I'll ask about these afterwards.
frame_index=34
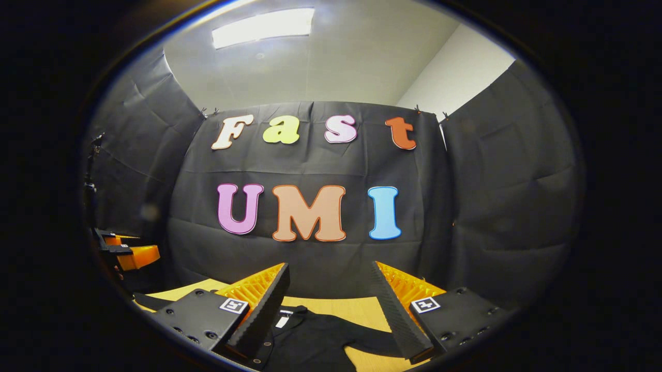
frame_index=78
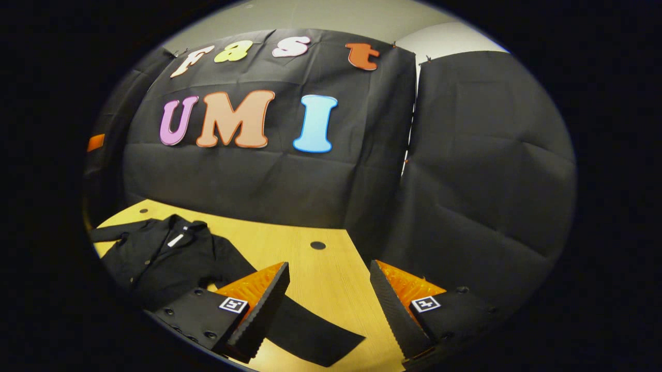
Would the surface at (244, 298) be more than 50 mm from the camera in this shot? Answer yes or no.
Yes.

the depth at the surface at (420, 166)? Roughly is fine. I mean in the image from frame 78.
It's roughly 695 mm from the lens.

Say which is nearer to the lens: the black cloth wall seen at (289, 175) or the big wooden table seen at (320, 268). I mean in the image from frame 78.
The big wooden table, it seems.

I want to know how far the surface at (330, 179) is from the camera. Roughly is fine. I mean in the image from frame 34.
Approximately 836 mm.

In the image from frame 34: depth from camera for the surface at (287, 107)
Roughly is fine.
Somewhere near 962 mm.

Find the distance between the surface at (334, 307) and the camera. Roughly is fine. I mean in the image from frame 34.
632 mm, roughly.

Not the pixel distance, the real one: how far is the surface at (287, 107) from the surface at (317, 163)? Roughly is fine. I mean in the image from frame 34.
Approximately 550 mm.

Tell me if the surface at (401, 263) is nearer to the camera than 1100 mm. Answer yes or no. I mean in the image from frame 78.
Yes.

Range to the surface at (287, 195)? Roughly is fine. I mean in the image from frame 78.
I'd estimate 699 mm.

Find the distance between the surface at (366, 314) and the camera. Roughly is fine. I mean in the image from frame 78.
The surface at (366, 314) sits about 306 mm away.

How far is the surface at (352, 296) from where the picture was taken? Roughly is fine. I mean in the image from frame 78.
That's 370 mm.

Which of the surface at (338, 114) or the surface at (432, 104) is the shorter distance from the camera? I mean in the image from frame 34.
Should be the surface at (338, 114).

